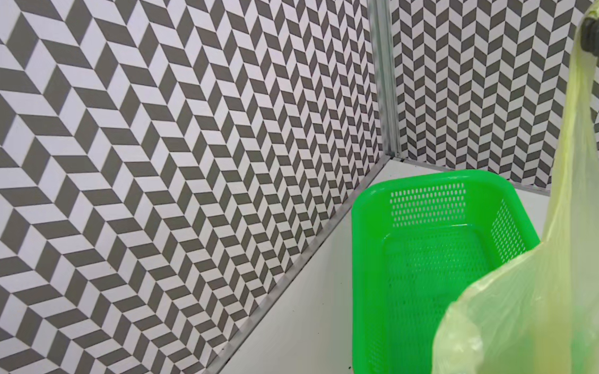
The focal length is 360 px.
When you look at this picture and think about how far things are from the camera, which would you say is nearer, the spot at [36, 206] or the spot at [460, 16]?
Pretty sure it's the spot at [36, 206].
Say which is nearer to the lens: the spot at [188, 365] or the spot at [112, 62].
I'd say the spot at [112, 62].
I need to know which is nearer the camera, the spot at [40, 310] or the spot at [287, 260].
Closer: the spot at [40, 310]
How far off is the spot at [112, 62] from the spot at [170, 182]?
My estimate is 13.3 cm.
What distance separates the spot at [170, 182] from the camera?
It's about 45.6 cm away.
